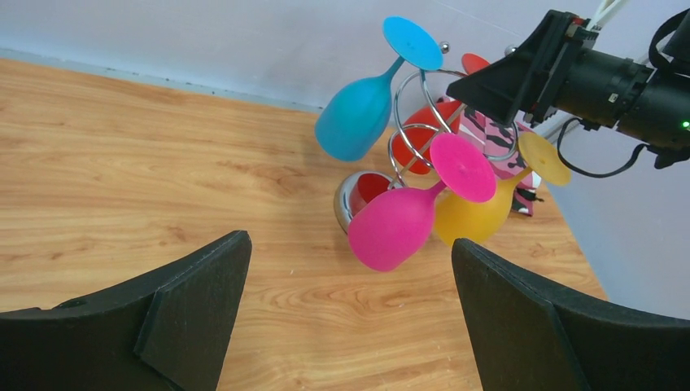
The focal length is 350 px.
Given 20 inches, is the point at (635, 299) nearer the camera than that? True or false?
Answer: False.
Estimate, in the real 3D scene, the distance from the point at (264, 170) to the point at (531, 158). Reply in plain English.
Answer: Roughly 13.9 inches in a straight line.
Let me know the depth of the point at (665, 270). Reply in plain English.
Answer: Roughly 27.6 inches from the viewpoint.
